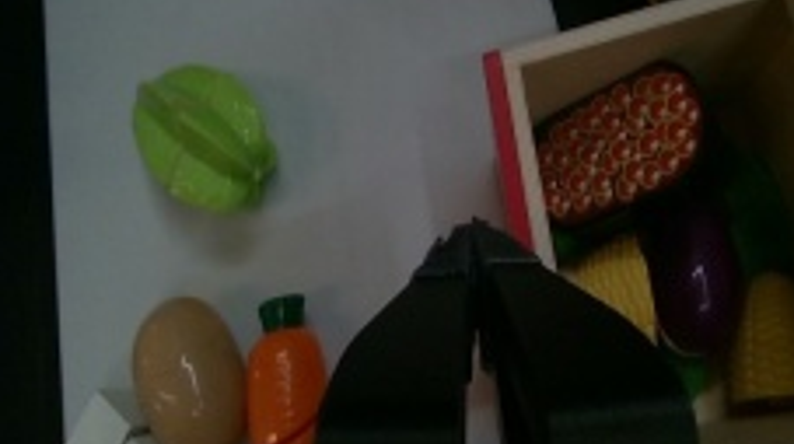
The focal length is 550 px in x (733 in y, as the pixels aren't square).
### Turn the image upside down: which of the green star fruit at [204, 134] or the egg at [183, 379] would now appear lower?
The green star fruit.

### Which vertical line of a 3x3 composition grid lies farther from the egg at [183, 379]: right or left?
Right.

